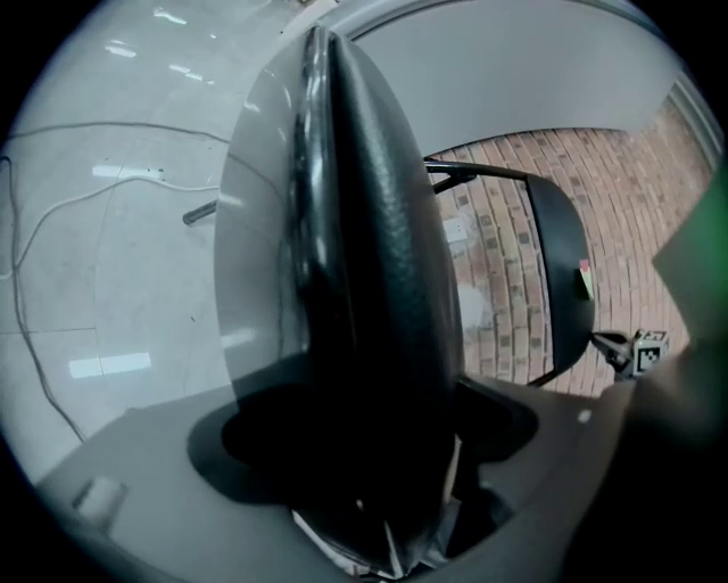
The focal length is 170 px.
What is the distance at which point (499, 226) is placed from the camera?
0.495 m

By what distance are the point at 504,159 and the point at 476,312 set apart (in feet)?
1.973

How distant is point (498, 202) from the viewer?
0.487 meters

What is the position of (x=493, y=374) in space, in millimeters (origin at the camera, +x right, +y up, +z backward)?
(467, -308, -513)

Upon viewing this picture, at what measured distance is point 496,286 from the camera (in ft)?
1.685

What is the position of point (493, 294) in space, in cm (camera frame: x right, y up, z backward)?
(44.0, -1.3, -52.0)

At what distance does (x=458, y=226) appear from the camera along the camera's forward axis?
56.9cm

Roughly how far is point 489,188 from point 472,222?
0.505ft

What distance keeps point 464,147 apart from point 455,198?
247mm

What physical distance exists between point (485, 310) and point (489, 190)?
0.442 meters

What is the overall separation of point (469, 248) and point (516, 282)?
0.677 feet

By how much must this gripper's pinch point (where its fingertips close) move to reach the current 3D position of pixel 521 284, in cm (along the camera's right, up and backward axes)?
(51.6, 7.6, -35.6)

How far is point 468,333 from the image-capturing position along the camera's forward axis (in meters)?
0.568

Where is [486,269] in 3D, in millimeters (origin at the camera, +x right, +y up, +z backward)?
(420, 76, -530)

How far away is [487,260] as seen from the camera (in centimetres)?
52.6

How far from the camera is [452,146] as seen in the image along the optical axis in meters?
0.488

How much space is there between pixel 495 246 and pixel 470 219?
0.442 ft

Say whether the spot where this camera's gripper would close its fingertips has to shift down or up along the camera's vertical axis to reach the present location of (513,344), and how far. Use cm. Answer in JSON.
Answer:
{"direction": "down", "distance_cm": 13.5}

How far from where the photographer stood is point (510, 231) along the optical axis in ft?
1.564

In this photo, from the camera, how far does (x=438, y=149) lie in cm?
51.1
